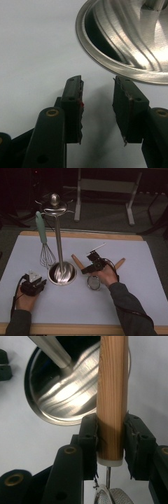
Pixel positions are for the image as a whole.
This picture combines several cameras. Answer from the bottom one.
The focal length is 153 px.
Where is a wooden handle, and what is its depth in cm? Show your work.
Location: (113, 388)
Endpoints: (96, 399), (126, 402)
Size in pixels = sqrt((126 - 96)^2 + (402 - 399)^2) = 30 px
True size ≈ 2.0 cm
Depth = focal length * true size / size in pixels = 153 * 2.0 / 30 = 10.2 cm
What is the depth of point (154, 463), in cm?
7.3
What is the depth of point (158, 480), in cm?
6.9
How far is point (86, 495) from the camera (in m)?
0.160
